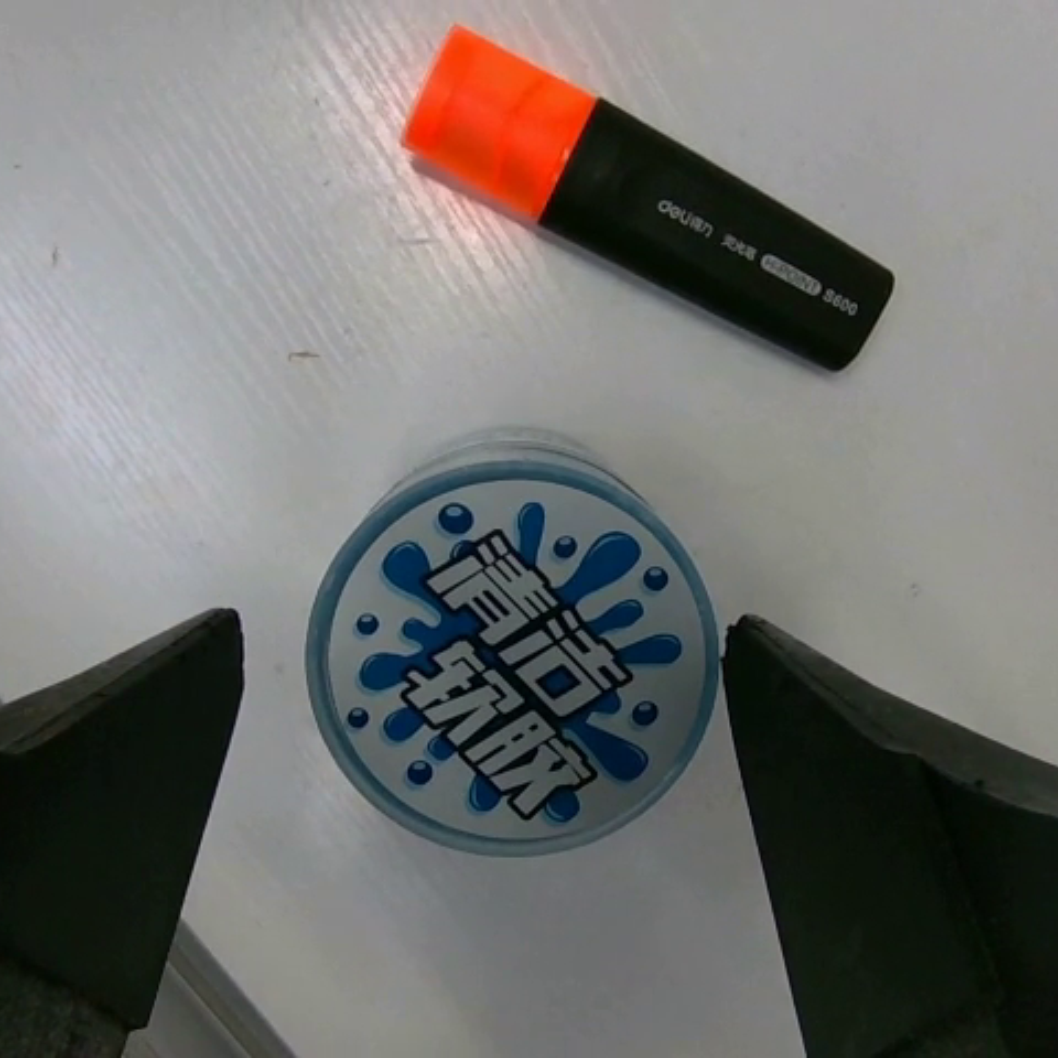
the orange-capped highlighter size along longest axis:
10 cm
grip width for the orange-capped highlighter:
3 cm
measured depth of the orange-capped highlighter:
17 cm
